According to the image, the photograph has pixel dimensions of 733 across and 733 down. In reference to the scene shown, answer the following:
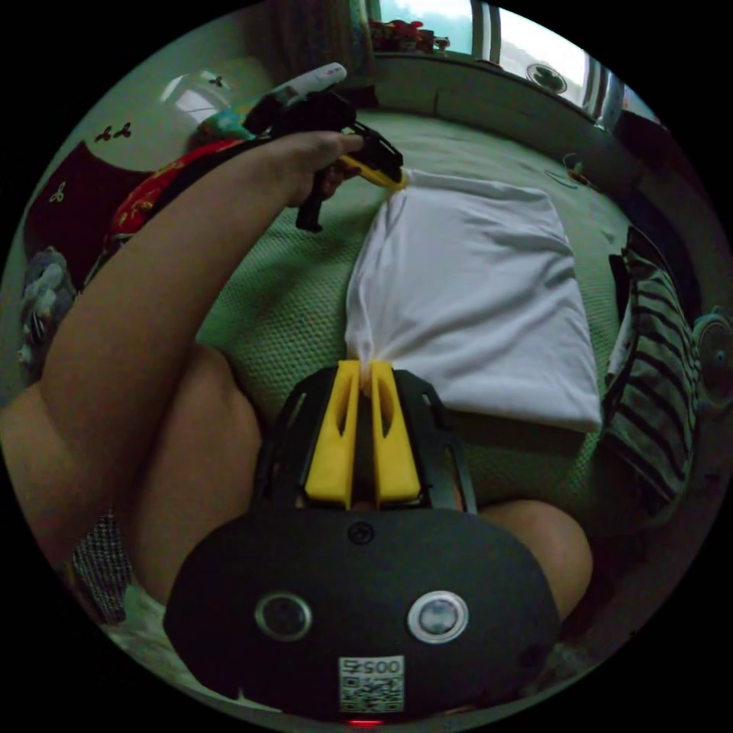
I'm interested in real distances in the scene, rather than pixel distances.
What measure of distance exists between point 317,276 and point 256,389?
0.550 ft

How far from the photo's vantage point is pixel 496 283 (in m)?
0.216

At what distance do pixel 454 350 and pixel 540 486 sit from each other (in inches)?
7.34

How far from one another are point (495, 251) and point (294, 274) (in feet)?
0.932

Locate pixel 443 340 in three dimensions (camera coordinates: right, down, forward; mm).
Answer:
(74, -32, 204)

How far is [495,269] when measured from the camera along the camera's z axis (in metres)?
0.226

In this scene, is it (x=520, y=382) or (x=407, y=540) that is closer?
(x=407, y=540)

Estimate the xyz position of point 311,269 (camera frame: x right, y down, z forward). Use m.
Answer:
(-0.081, -0.143, 0.276)

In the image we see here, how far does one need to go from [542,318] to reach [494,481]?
19.5 centimetres

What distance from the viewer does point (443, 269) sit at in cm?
23.2

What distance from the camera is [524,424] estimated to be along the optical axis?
0.189m

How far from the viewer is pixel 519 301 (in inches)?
8.29

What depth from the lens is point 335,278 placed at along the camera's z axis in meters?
0.268

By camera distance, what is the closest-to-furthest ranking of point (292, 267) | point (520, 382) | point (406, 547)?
1. point (406, 547)
2. point (520, 382)
3. point (292, 267)

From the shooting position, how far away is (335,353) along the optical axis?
0.234 m

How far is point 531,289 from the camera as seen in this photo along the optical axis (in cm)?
21.3

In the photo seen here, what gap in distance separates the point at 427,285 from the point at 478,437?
0.172 m

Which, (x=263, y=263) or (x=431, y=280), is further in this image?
(x=263, y=263)

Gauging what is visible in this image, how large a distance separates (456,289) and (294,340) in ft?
0.650

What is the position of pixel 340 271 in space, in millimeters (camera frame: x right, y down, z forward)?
(-38, -137, 273)

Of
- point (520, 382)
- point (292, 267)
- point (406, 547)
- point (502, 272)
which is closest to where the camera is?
point (406, 547)

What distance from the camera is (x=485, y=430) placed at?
0.196 meters
